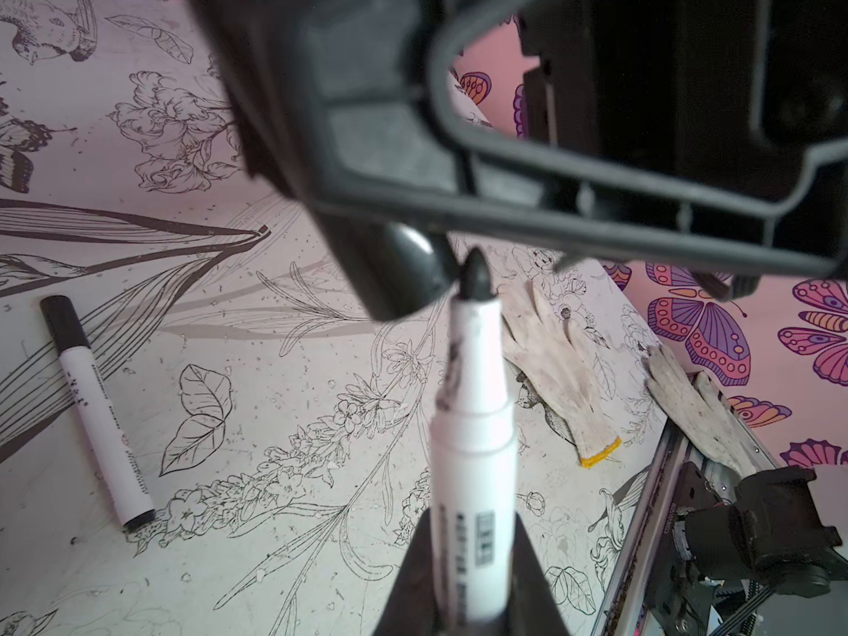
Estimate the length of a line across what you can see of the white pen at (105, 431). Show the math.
Real size ~ 13.8 cm
Opposite edges: (54, 296), (141, 525)
Apparent size = sqrt((141 - 54)**2 + (525 - 296)**2) = 245 px
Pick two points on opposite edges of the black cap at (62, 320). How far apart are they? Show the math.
Real size ~ 3.3 cm
Opposite edges: (53, 295), (73, 347)
Apparent size = sqrt((73 - 53)**2 + (347 - 295)**2) = 56 px
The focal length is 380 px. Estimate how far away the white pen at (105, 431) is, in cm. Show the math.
Depth = focal length * real size / apparent size = 380 * 13.8 / 245 = 21.4 cm
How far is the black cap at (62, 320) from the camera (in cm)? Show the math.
Depth = focal length * real size / apparent size = 380 * 3.3 / 56 = 22.4 cm
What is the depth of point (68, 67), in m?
0.30
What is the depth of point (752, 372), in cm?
61.0
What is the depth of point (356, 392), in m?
0.31
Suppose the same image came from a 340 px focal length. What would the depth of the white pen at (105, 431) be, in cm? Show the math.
Depth = focal length * real size / apparent size = 340 * 13.8 / 245 = 19.2 cm
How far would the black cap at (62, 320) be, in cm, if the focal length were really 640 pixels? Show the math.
Depth = focal length * real size / apparent size = 640 * 3.3 / 56 = 37.7 cm
